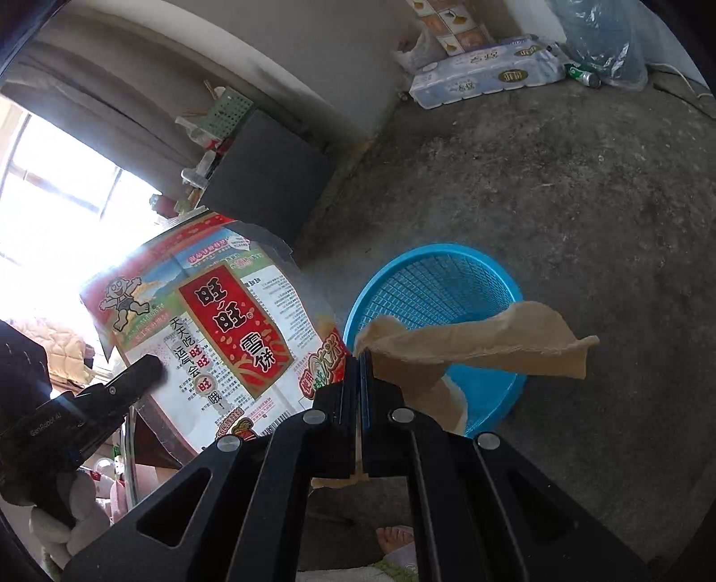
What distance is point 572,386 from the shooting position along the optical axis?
0.32 m

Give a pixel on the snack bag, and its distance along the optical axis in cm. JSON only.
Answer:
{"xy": [215, 331], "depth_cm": 17.2}

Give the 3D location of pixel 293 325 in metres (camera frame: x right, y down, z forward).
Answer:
(-0.047, 0.022, 0.202)

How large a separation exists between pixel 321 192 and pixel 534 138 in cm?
78.8

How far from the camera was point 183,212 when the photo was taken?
0.81m

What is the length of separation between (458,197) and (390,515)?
2.420 ft

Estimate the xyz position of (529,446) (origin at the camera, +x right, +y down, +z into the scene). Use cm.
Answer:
(28.5, 24.7, 33.7)

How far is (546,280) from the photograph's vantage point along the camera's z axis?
409 mm

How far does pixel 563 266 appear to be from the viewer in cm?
38.9

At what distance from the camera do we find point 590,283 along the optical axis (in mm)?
346

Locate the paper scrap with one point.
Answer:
[483,340]

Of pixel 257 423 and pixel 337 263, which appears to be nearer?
pixel 257 423

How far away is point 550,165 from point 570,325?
35.2 cm

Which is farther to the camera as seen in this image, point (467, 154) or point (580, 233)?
point (467, 154)

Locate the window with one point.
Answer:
[49, 197]

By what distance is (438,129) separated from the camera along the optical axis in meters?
0.71

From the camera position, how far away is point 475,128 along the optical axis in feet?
2.00

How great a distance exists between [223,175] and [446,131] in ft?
2.38

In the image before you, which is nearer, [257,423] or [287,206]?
[257,423]

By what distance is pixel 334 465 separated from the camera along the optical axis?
0.07 m
